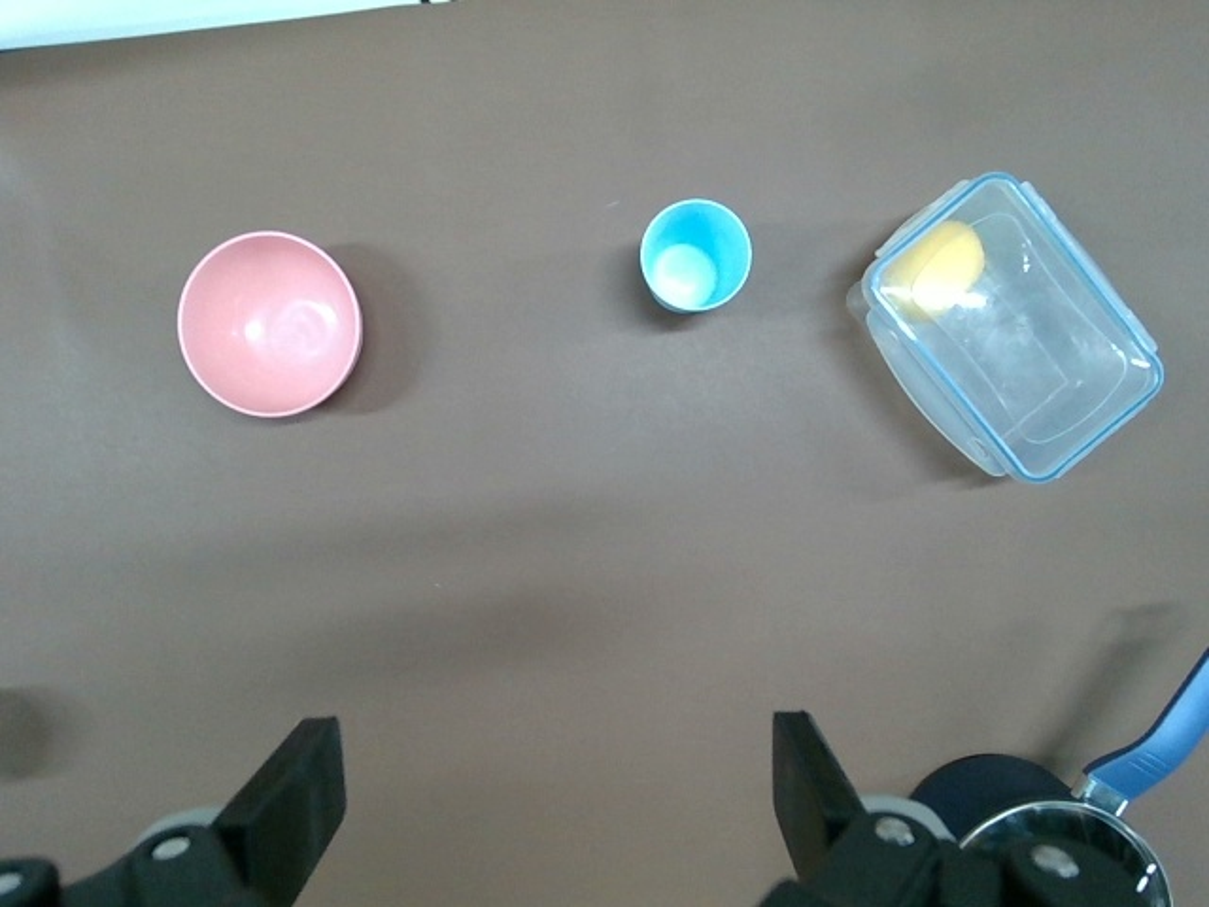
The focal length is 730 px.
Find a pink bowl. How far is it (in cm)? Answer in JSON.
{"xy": [271, 316], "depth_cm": 56.8}
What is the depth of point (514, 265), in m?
0.58
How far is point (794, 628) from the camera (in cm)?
59.8
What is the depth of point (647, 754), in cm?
60.2
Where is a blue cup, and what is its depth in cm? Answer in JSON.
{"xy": [694, 254], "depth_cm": 57.8}
